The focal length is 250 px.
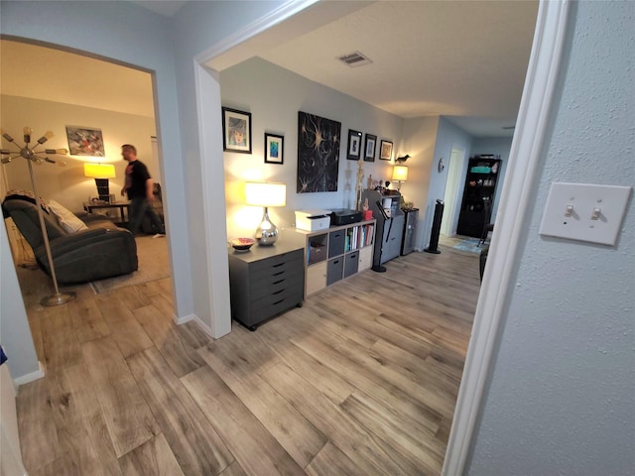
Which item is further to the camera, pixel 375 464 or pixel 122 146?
pixel 122 146

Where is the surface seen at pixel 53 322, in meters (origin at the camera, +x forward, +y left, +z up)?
(2.07, 2.16, -0.69)

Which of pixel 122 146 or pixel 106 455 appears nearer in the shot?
pixel 106 455

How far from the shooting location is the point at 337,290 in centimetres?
290

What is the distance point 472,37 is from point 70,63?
362 centimetres

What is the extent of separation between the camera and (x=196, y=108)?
1.59 meters

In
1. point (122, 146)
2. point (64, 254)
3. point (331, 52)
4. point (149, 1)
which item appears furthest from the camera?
point (122, 146)

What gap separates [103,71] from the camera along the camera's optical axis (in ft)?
8.87

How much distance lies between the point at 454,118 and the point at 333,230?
3081mm

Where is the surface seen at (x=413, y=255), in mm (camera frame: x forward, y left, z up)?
(4332, -1630, -296)

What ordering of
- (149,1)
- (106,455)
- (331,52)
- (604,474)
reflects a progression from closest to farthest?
(604,474)
(106,455)
(149,1)
(331,52)

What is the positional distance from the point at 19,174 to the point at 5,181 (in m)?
0.20

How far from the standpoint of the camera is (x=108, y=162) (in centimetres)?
485

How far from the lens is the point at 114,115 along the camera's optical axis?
479 cm

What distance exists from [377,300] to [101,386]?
7.40ft

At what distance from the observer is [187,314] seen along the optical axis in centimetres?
216

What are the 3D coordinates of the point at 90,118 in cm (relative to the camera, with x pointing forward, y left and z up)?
(452, 403, 213)

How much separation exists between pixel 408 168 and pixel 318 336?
11.4 ft

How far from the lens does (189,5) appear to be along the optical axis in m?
1.52

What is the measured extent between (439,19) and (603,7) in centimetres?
149

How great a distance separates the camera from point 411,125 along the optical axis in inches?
169

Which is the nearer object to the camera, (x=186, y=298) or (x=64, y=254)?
(x=186, y=298)

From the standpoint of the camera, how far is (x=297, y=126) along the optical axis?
8.89 feet
